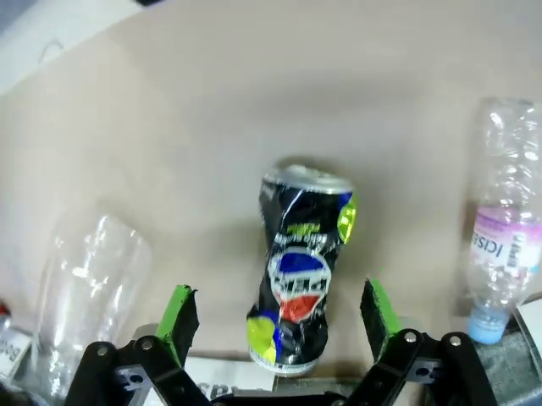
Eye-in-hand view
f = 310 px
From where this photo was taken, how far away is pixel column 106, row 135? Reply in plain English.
Roughly 228 millimetres.

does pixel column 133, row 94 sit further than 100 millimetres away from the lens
Yes.

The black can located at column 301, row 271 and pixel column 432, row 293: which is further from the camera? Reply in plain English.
Farther: pixel column 432, row 293

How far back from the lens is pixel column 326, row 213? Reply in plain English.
I'd say 165 millimetres.

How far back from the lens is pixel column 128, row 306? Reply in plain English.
Pixel column 128, row 306 sits about 260 millimetres away.

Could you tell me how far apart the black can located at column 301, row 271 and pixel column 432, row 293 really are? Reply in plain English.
Just about 116 millimetres.

